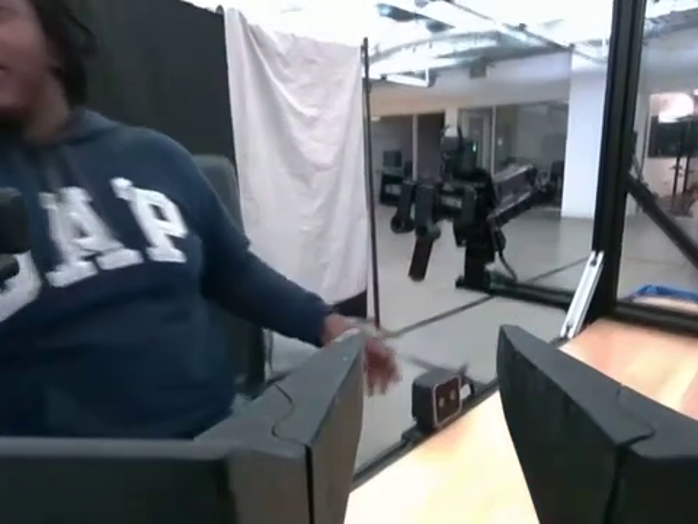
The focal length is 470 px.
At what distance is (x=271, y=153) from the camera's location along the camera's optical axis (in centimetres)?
246.8

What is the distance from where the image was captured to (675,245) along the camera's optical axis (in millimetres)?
648

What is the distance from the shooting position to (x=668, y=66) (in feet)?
14.46

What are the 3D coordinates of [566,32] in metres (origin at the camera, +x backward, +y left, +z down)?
(-4.631, -2.216, -2.334)

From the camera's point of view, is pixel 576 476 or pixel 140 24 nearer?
pixel 576 476

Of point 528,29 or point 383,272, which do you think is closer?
point 383,272

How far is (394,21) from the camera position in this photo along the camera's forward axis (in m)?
4.75

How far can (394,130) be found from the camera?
5.01 m

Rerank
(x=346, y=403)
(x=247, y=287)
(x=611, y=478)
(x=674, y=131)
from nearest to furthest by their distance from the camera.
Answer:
(x=611, y=478) → (x=346, y=403) → (x=247, y=287) → (x=674, y=131)

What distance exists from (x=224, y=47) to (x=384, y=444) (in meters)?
2.24

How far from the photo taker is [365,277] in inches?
122.18

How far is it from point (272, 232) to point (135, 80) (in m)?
0.94

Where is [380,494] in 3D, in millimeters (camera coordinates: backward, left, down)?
(-372, -25, 185)

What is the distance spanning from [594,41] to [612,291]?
495.6 cm

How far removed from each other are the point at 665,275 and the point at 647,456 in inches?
169.50

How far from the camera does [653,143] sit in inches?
175.77

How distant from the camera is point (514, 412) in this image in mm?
90

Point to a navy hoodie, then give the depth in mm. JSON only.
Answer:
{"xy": [134, 277], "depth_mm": 601}
